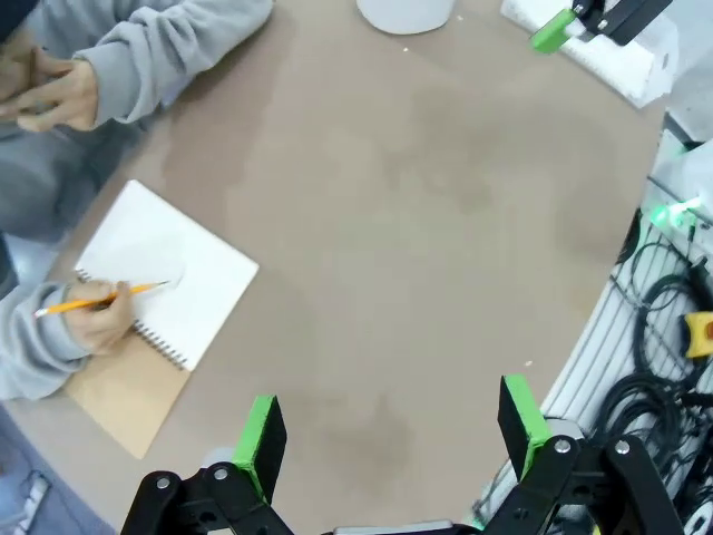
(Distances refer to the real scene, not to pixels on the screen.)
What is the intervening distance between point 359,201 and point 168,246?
22.7cm

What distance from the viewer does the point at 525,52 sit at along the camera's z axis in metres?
0.49

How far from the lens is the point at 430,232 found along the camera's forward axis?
441mm

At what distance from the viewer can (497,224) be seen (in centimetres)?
44.4

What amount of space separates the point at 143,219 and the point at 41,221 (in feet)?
0.86

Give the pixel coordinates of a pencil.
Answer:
(78, 303)

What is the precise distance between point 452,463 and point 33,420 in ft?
1.80

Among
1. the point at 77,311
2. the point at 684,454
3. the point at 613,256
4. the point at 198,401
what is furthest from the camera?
the point at 684,454

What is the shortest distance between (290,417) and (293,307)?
0.392 feet

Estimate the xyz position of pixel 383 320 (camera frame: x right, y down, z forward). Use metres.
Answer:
(0.029, 0.050, 0.426)

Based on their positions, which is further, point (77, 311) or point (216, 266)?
point (216, 266)

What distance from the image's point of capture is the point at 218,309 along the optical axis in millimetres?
423

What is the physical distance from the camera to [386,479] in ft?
1.31

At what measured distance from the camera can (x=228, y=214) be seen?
442 mm

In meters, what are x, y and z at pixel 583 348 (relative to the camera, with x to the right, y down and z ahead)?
(0.358, 0.118, 0.561)

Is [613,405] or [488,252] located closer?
[488,252]

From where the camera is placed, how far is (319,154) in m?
0.46

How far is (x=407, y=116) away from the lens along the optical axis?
46.4 cm
